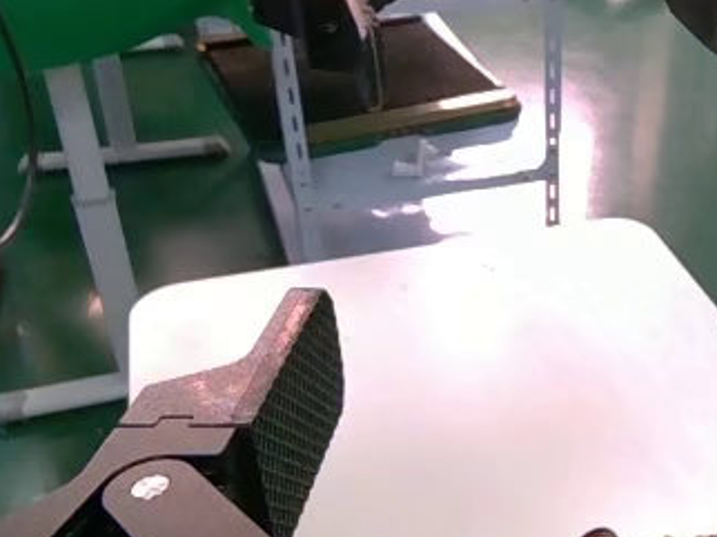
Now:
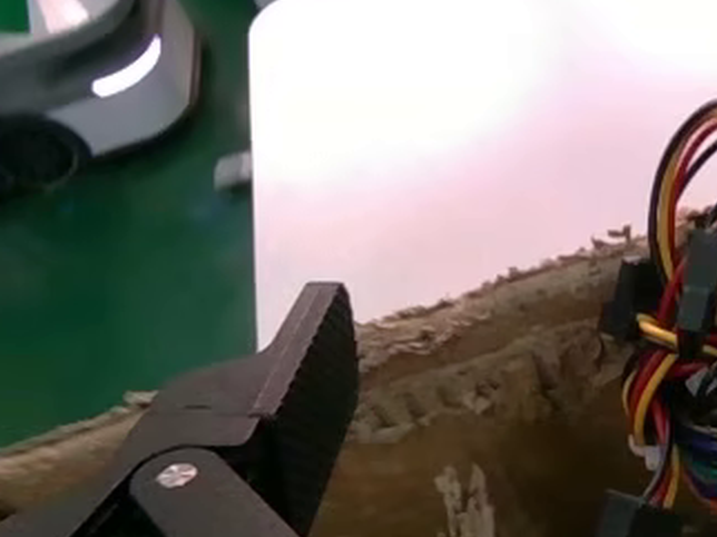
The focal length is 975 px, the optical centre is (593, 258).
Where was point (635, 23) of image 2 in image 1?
[467, 358]
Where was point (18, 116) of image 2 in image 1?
out of view
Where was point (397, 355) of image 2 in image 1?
out of view
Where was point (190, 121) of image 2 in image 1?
out of view
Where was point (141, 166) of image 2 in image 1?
out of view
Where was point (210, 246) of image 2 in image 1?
out of view
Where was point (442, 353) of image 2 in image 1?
out of view
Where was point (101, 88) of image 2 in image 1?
out of view
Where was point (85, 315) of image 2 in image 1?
out of view
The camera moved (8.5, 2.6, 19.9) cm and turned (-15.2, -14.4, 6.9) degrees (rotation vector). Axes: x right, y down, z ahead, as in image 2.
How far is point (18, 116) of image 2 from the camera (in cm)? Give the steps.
Match in image 1: out of view, so can't triangulate
Depth ≈ 173.3 cm
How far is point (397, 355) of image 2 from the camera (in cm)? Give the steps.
Match in image 1: out of view, so can't triangulate
Depth ≈ 21.0 cm
